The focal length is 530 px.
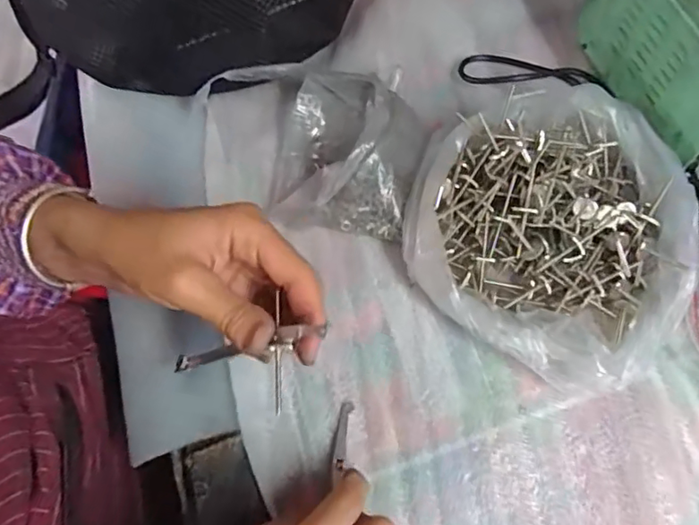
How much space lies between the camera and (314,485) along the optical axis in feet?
1.037

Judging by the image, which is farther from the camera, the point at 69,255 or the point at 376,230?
the point at 376,230

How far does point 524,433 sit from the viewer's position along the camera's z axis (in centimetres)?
31.6

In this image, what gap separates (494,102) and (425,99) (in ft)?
0.176

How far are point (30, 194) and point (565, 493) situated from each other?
1.125 ft

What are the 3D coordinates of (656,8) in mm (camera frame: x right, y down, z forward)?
(193, -160, 321)

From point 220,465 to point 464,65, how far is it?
0.330m

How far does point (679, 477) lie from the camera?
0.295 meters

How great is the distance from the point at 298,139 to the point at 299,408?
19.3 centimetres

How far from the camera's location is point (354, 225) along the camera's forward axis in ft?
1.229

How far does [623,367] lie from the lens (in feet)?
0.953

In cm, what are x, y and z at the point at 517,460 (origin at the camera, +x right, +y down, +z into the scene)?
(10.1, 11.9, 31.0)

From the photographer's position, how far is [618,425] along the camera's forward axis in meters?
0.310

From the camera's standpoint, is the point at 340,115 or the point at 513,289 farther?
the point at 340,115

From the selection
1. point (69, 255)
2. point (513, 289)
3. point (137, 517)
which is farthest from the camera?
point (137, 517)

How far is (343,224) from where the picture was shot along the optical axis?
0.374 metres

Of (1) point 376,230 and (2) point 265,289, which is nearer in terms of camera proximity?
(2) point 265,289

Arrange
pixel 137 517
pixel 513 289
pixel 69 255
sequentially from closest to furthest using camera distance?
pixel 69 255 < pixel 513 289 < pixel 137 517

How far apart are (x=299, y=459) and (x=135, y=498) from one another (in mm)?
138

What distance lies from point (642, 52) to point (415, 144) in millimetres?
166

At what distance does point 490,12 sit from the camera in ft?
1.418

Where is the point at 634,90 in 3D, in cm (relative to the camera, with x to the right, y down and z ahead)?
(20.6, -12.5, 36.9)

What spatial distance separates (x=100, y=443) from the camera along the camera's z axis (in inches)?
15.23
